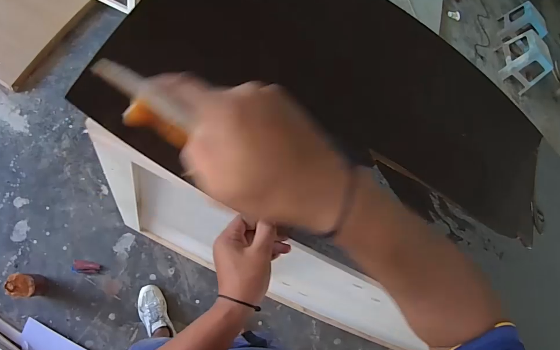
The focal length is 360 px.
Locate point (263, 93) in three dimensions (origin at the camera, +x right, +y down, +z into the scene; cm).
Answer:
(-0.9, -5.0, 21.5)

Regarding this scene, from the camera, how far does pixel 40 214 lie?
117.0cm

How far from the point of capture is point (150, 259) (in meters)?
1.292

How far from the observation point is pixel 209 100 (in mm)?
200

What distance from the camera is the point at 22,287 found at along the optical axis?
0.862 m

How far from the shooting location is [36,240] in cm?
113.6

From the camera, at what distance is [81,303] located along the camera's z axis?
113.4cm

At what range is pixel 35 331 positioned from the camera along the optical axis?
1.014 m

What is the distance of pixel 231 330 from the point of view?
1.198ft

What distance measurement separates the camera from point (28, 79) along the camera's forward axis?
1249 mm
